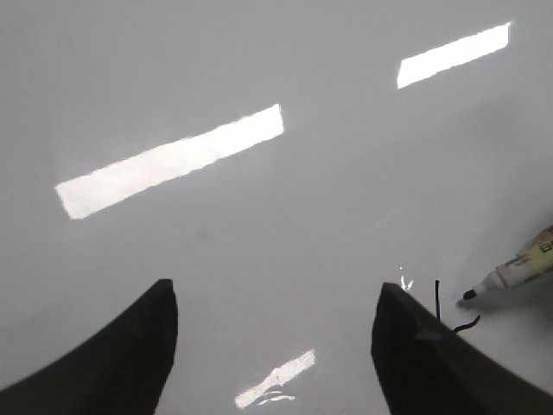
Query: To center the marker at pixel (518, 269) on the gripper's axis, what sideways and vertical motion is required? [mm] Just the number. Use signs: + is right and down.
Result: [+151, +66]
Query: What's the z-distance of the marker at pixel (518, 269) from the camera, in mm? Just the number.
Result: 264
